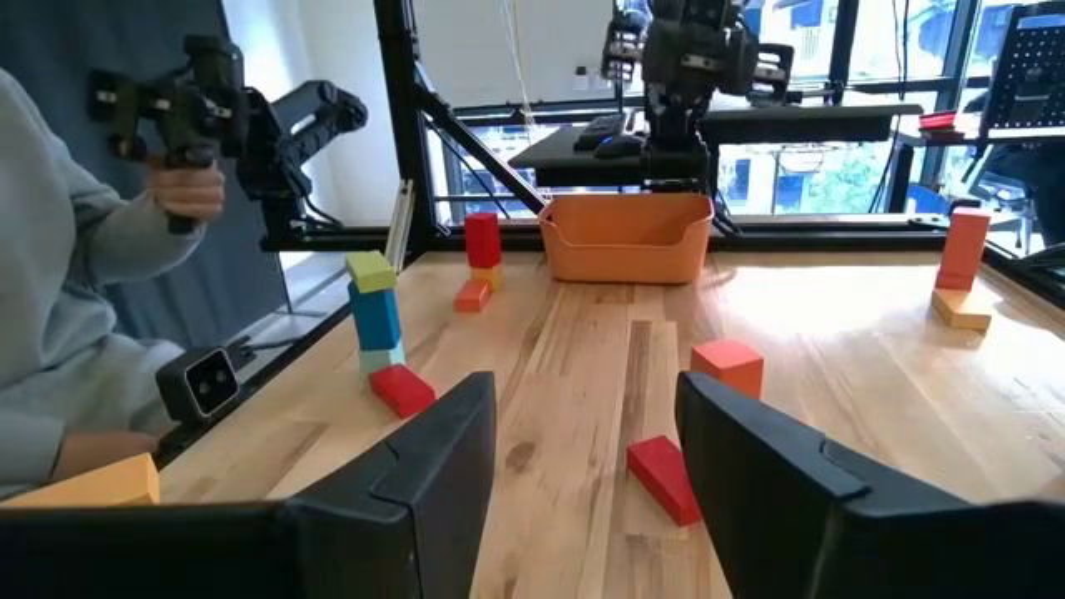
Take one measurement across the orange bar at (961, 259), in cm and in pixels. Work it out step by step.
Physical size ≈ 7.8 cm
Edges: (954, 288), (973, 210)
Size in the image = √((973 − 954)² + (288 − 210)²) = 80 px
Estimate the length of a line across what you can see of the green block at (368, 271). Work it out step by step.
Physical size ≈ 3.3 cm
Edges: (350, 275), (392, 266)
Size in the image = √((392 − 350)² + (275 − 266)²) = 43 px
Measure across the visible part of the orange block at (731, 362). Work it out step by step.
Physical size ≈ 4.0 cm
Edges: (695, 346), (760, 376)
Size in the image = √((760 − 695)² + (376 − 346)²) = 72 px
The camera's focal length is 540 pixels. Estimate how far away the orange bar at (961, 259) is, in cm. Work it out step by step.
Distance = focal length × physical size ÷ size in the image = 540 × 7.8 ÷ 80 = 52.6 cm
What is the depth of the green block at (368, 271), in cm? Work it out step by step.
Distance = focal length × physical size ÷ size in the image = 540 × 3.3 ÷ 43 = 41.4 cm
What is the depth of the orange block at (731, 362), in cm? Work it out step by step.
Distance = focal length × physical size ÷ size in the image = 540 × 4.0 ÷ 72 = 30.0 cm
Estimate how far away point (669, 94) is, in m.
0.54
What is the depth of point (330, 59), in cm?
341.7
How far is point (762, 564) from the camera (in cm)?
7.3
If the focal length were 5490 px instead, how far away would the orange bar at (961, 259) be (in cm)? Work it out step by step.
Distance = focal length × physical size ÷ size in the image = 5490 × 7.8 ÷ 80 = 535.3 cm
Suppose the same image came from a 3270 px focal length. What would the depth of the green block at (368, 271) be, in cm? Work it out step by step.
Distance = focal length × physical size ÷ size in the image = 3270 × 3.3 ÷ 43 = 251.0 cm
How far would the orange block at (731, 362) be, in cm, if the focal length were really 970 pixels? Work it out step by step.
Distance = focal length × physical size ÷ size in the image = 970 × 4.0 ÷ 72 = 53.9 cm
